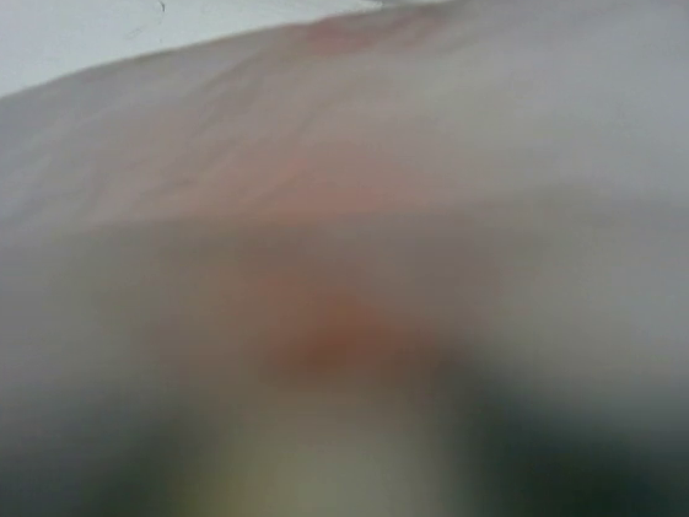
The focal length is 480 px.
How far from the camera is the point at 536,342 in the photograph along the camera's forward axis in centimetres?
19.1

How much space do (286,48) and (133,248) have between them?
0.107 metres

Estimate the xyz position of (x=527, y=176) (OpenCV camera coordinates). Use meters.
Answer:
(0.075, -0.033, 0.193)

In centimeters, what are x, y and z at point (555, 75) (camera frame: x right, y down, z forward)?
(8.6, -7.4, 19.2)

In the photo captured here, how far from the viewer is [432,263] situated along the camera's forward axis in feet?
0.638

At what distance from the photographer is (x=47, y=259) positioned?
0.210m

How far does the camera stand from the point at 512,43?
7.61 inches

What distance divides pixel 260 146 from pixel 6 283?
128mm

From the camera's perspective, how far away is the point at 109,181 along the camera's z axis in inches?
8.17

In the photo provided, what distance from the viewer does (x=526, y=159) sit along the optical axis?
19.3 centimetres

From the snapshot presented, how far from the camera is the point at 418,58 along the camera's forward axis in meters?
0.197

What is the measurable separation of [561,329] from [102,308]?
0.192 meters

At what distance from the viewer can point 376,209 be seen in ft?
0.647

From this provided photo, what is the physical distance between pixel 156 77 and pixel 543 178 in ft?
0.553

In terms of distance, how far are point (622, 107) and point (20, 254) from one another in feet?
0.861

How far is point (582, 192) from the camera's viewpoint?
19.2 centimetres

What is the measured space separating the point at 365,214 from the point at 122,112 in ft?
0.376

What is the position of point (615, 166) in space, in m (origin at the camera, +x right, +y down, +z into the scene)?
(0.110, -0.037, 0.190)
